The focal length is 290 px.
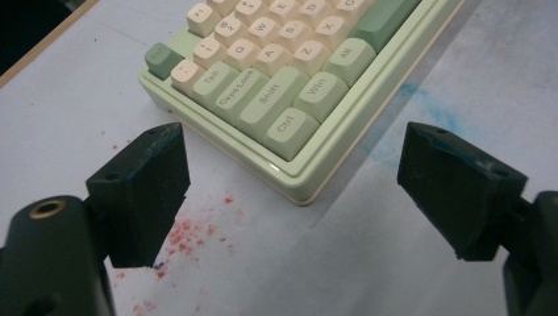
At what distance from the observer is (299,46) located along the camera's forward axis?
0.487ft

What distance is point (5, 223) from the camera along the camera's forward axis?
205 millimetres

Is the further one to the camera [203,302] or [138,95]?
[138,95]

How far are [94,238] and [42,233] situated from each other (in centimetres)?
1.0

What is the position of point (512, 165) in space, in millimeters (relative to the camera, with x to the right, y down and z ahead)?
(97, 3, 117)

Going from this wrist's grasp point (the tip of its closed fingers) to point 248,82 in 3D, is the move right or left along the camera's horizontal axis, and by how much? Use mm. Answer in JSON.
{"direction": "left", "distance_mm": 21}

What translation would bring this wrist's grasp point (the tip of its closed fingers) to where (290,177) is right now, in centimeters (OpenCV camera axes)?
(0.0, 1.3, 1.8)

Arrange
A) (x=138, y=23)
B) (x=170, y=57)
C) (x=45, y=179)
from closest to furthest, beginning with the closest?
(x=170, y=57)
(x=45, y=179)
(x=138, y=23)

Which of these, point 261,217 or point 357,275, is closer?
point 357,275

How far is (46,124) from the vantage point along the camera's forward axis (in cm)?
25.1

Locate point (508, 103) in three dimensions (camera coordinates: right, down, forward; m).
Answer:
(0.105, -0.025, 0.129)

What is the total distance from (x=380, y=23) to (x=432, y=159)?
0.086 m

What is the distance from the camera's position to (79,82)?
0.268m

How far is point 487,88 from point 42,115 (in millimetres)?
342

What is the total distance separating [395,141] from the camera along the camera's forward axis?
0.455ft

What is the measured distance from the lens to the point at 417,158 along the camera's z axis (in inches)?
3.61

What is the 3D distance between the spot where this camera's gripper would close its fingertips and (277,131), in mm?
23

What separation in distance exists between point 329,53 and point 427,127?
2.75 inches

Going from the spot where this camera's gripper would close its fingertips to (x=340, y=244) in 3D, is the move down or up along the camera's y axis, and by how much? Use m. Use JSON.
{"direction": "down", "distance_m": 0.042}

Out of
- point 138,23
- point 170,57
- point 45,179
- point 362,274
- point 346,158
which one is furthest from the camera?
point 138,23

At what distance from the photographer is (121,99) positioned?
0.763 ft

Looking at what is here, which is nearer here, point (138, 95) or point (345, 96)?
point (345, 96)

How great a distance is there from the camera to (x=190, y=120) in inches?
6.54

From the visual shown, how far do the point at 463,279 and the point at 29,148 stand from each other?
0.317m

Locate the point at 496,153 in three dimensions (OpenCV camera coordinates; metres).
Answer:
(0.093, -0.002, 0.121)

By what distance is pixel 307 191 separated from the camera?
12.9 centimetres

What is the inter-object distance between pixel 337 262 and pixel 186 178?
7.2cm
